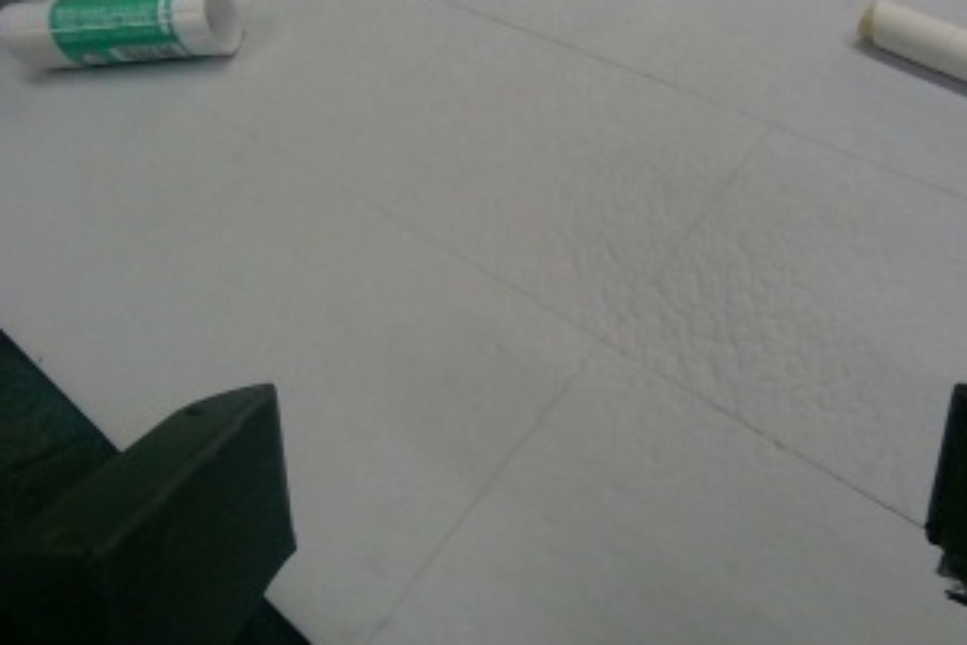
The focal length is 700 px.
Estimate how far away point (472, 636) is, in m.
0.17
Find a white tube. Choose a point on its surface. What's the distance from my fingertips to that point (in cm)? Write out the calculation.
Where the fingertips would meet: pixel (599, 411), depth ≈ 11.2 cm
White tube: pixel (153, 24), depth ≈ 27.2 cm
Forward = object depth − fingertip depth = 27.2 − 11.2 = 16.0 cm
Right of the fingertips ≈ -16.2 cm
Down from the fingertips ≈ -14.2 cm
Total distance = √(forward² + right² + down²) = √(16.0² + (-16.2)² + (-14.2)²) = 26.8 cm
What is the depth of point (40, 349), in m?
0.24
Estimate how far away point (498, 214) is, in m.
0.23
